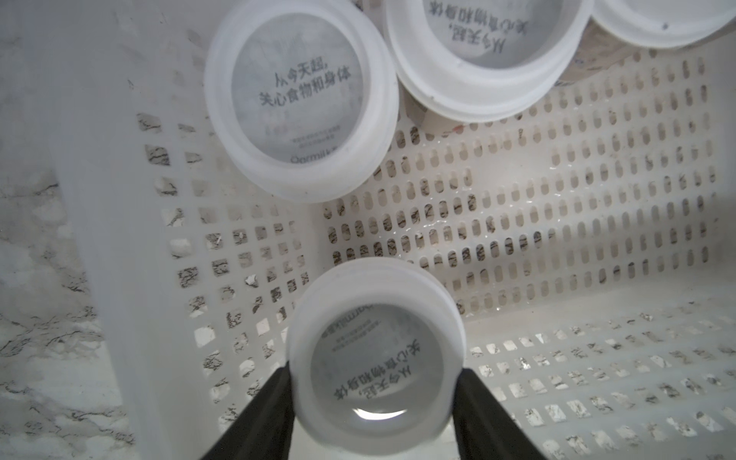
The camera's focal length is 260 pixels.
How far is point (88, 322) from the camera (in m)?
0.19
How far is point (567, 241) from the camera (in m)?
0.17
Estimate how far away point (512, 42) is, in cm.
8.7
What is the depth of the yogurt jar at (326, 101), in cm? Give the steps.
Physical span ≈ 6.6 cm
Edge pixels: (206, 101), (398, 101)
Span in the image = 398 − 206 = 192 px
Distance from the camera = focal length × physical span ÷ span in the image = 260 × 6.6 ÷ 192 = 8.9 cm
